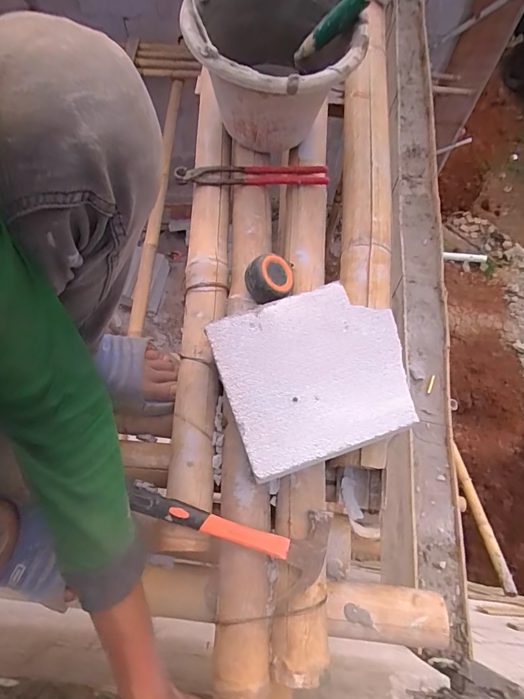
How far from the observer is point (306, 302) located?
53.0cm

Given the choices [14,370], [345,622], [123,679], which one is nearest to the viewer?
[14,370]

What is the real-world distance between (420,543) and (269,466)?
81.3 cm

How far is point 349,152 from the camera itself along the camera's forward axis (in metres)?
0.764

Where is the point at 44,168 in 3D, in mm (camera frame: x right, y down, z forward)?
(-125, -104, 244)

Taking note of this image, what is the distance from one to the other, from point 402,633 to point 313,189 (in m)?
0.649

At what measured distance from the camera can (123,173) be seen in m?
0.272

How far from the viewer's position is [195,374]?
57.8 cm

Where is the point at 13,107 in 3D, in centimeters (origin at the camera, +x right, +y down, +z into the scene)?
(-13.3, -12.9, 22.7)

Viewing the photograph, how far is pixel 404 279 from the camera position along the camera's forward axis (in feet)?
4.391

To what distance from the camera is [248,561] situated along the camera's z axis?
48.8 cm

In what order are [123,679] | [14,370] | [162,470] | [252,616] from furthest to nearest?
1. [162,470]
2. [252,616]
3. [123,679]
4. [14,370]

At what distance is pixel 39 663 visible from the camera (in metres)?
0.668

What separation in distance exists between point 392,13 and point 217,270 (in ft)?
5.817

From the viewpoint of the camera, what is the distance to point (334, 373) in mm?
496

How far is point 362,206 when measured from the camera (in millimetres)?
681

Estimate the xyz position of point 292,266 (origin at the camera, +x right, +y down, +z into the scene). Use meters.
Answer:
(0.046, -0.124, 0.633)

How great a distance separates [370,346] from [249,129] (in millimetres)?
405

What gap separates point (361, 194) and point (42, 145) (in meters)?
0.549

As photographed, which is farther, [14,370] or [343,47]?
[343,47]

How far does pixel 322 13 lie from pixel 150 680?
81.1 cm

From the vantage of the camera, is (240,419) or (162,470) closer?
(240,419)
